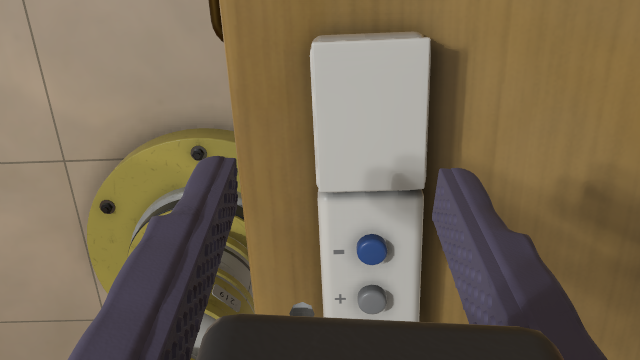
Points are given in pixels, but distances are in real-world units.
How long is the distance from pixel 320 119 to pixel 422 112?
0.136 ft

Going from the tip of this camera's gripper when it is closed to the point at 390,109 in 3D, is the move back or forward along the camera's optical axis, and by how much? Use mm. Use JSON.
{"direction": "forward", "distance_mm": 60}

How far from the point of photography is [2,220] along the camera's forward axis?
3.239 ft

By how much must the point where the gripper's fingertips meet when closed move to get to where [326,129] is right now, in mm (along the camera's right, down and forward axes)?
(-2, -23, 64)

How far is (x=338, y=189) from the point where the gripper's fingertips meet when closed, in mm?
76

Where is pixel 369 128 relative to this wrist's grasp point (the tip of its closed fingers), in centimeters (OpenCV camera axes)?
(1.6, -2.4, 6.3)

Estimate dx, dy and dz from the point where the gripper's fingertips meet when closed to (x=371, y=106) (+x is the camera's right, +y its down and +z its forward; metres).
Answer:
(0.016, -0.032, 0.059)

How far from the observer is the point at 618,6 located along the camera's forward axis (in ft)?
0.757

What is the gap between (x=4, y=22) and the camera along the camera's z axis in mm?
842

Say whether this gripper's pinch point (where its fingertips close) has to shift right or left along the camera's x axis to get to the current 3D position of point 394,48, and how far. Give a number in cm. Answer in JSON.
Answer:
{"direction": "right", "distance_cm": 2.4}

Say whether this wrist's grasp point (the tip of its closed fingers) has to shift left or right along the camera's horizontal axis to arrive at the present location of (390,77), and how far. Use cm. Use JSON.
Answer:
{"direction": "right", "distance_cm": 2.3}

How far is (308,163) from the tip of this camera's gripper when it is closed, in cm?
9.6

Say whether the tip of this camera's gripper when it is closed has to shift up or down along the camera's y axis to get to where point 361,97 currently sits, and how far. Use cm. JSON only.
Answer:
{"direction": "up", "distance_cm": 3.6}

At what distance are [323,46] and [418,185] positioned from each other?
7.2cm

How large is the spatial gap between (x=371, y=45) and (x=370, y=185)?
0.060 m

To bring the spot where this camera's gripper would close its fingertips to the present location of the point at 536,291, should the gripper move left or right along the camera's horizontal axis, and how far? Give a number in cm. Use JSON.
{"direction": "right", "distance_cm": 3.7}

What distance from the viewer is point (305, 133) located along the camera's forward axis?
0.257 meters

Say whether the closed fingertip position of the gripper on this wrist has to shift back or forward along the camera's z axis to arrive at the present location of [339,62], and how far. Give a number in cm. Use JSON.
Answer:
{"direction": "forward", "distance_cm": 5.2}

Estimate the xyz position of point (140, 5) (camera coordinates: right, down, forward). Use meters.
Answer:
(-0.264, -0.257, 0.828)

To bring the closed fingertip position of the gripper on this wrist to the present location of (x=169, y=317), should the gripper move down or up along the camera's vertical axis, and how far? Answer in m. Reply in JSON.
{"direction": "down", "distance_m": 0.022}
